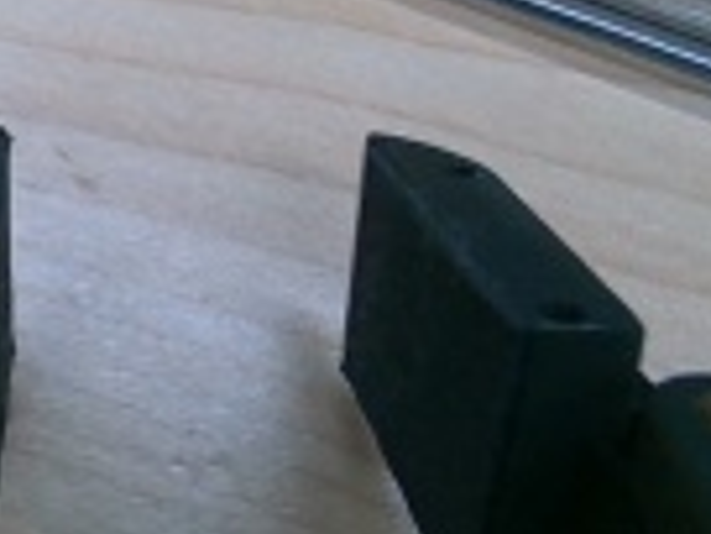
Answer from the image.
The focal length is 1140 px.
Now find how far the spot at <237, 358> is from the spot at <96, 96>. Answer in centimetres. About 3.4 centimetres
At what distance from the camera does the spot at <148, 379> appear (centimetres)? About 11.1 centimetres
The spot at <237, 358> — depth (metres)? About 0.115 metres
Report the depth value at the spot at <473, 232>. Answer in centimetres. About 8.5 centimetres
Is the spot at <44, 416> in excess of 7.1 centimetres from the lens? Yes
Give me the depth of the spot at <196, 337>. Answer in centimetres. About 11.4 centimetres
